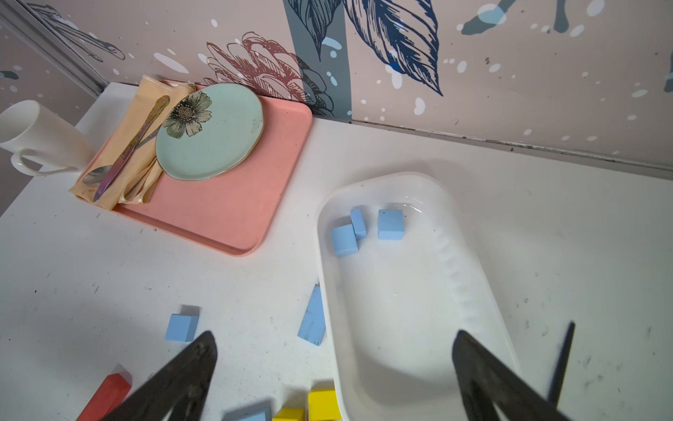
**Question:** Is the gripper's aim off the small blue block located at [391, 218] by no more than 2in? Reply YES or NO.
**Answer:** NO

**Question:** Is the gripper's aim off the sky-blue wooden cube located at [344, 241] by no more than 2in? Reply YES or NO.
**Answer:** NO

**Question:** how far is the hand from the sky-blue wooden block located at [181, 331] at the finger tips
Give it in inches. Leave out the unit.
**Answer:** 11.8

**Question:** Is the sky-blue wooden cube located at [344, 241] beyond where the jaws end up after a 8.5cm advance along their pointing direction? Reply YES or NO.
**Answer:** YES

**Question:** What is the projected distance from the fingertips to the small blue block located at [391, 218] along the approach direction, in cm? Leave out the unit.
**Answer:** 20.4

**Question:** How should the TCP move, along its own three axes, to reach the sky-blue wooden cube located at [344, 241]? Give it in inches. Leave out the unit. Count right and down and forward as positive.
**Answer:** (0.4, 3.2, 7.4)

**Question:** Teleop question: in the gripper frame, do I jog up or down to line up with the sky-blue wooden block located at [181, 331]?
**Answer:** down

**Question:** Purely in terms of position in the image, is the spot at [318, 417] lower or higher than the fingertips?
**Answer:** lower

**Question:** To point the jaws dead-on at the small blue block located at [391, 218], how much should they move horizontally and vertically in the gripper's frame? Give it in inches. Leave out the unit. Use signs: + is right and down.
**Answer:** (2.8, 2.3)

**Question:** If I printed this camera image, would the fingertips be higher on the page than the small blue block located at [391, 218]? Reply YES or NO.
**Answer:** NO

